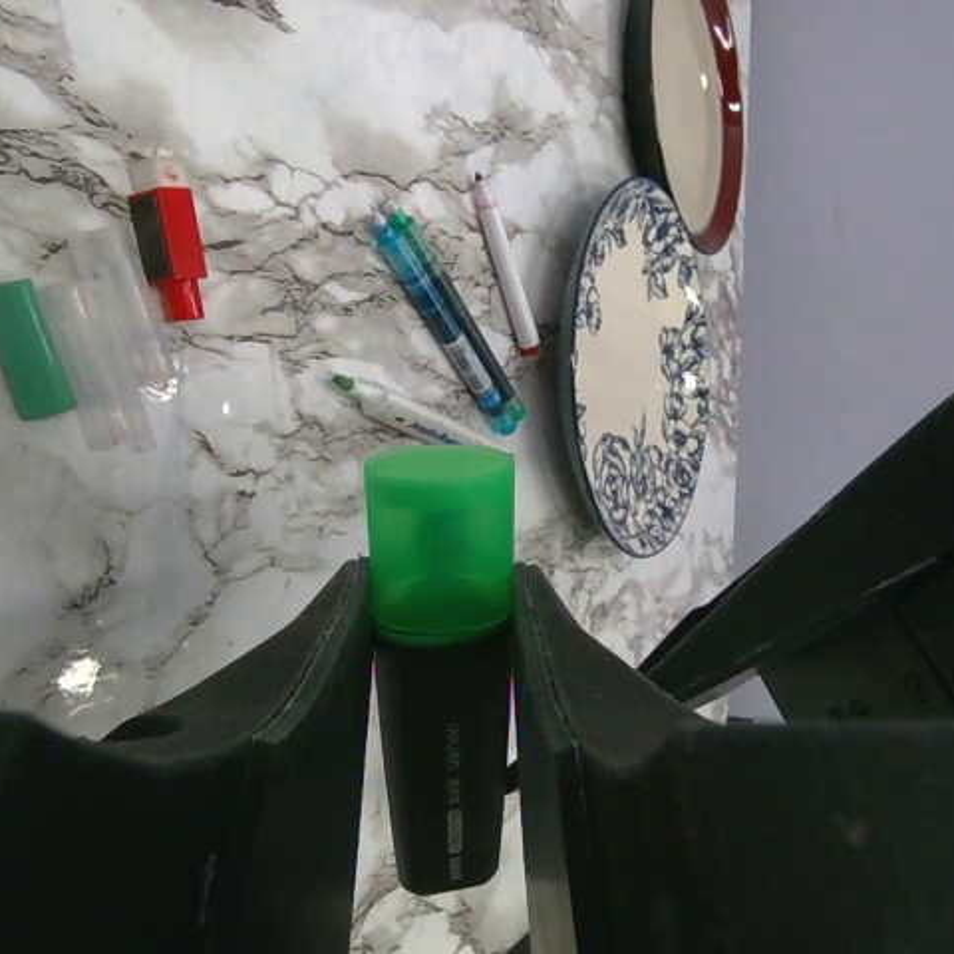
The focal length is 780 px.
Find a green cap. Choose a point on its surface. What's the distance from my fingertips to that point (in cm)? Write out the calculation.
Where the fingertips would meet: at (446, 585), depth: about 14.9 cm
Green cap: at (442, 501), depth: about 12.7 cm
Forward = object depth - fingertip depth = 12.7 - 14.9 = -2.2 cm
Right of the fingertips: about 0.0 cm
Down from the fingertips: about -1.6 cm
Straight-line distance = sqrt(forward^2 + right^2 + down^2) = sqrt((-2.2)^2 + 0.0^2 + (-1.6)^2) = 2.7 cm
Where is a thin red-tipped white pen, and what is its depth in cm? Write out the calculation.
Location: (489, 219)
Edges: (476, 176), (533, 354)
Apparent span = sqrt((533 - 476)^2 + (354 - 176)^2) = 187 px
Real span: about 8.2 cm
Depth = focal length * real span / apparent span = 780 * 8.2 / 187 = 34.2 cm
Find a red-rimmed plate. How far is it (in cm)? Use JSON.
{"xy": [684, 108], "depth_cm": 53.7}
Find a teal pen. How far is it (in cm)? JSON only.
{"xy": [428, 299], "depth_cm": 29.7}
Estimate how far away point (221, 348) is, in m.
0.227
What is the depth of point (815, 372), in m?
0.708
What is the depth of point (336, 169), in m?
0.264
